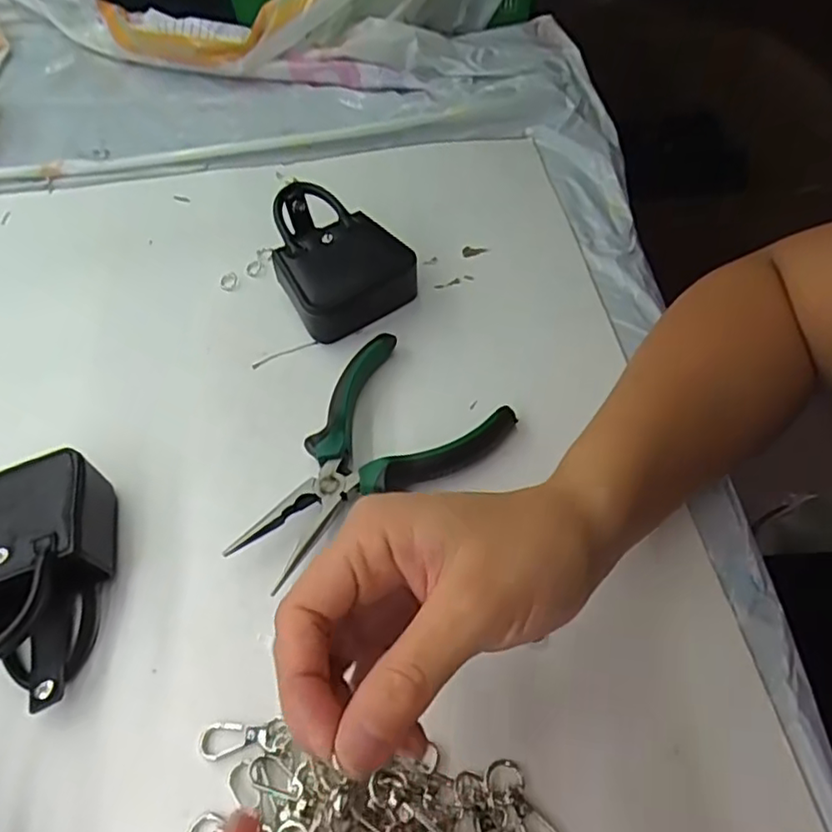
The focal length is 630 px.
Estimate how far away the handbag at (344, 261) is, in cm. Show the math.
Opposite edges: (317, 184), (318, 343)
Real size across the view ~ 10.1 cm
Size in the image = sqrt((318 - 317)**2 + (343 - 184)**2) = 159 px
Depth = focal length * real size / size in the image = 630 * 10.1 / 159 = 40.0 cm
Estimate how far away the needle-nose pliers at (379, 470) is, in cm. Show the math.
Opposite edges: (381, 333), (238, 551)
Real size across the view ~ 13.6 cm
Size in the image = sqrt((381 - 238)**2 + (551 - 333)**2) = 261 px
Depth = focal length * real size / size in the image = 630 * 13.6 / 261 = 32.8 cm
